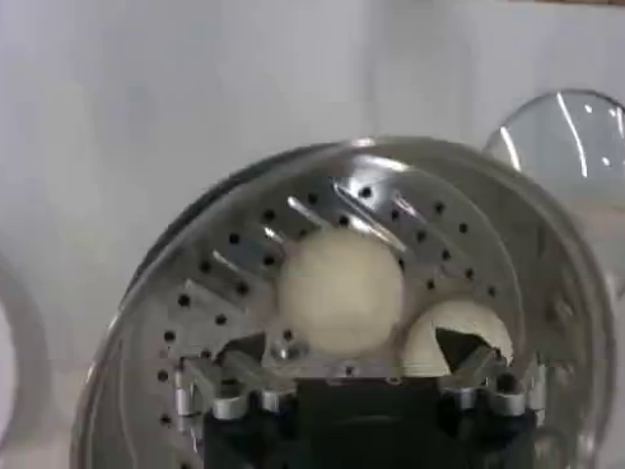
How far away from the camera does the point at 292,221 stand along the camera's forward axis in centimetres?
25.1

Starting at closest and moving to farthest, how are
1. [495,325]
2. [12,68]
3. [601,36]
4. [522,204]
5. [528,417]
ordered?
1. [528,417]
2. [522,204]
3. [495,325]
4. [12,68]
5. [601,36]

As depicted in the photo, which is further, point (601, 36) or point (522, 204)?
point (601, 36)

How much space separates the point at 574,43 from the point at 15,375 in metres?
0.643

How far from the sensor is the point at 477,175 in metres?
0.214

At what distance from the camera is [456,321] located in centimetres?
26.9

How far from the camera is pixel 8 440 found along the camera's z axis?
365 millimetres

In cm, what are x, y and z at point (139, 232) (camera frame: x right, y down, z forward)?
(-15.0, -0.1, 36.9)

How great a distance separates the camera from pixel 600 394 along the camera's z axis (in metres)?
0.240

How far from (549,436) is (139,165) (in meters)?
0.376

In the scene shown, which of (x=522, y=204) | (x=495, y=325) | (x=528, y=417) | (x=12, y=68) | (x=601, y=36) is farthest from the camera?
(x=601, y=36)

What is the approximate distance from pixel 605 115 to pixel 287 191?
44.0 centimetres

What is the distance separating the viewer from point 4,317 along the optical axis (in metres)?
0.332

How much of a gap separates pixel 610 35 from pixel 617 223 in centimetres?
22.5

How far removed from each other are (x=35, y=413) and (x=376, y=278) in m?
0.337

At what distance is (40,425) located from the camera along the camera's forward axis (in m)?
0.369

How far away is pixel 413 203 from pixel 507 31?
29.3cm

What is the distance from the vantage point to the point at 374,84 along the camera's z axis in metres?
0.404

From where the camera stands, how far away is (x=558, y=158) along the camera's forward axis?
46.4cm

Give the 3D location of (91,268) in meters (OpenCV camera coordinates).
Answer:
(-0.189, 0.029, 0.363)

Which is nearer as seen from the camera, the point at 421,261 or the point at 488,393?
the point at 488,393

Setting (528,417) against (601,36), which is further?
(601,36)

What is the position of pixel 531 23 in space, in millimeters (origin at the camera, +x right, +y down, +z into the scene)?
(240, -230, 440)
